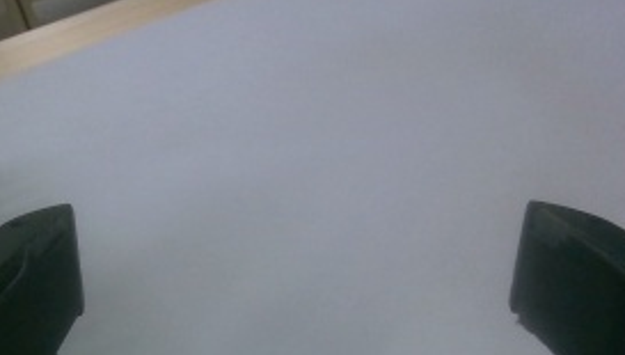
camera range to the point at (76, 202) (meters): 0.27
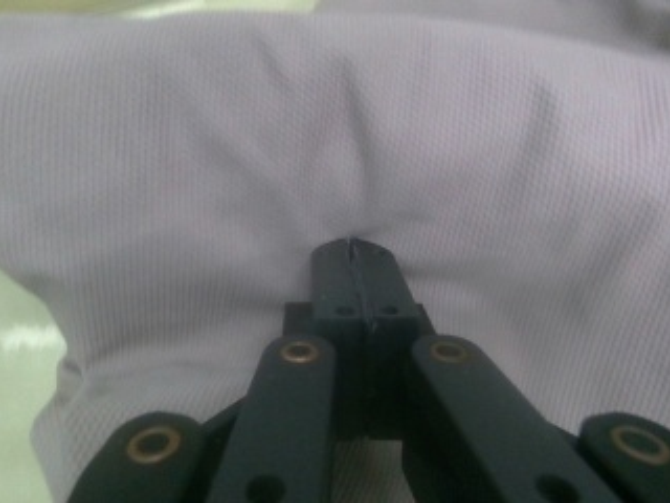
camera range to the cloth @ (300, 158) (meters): 0.10
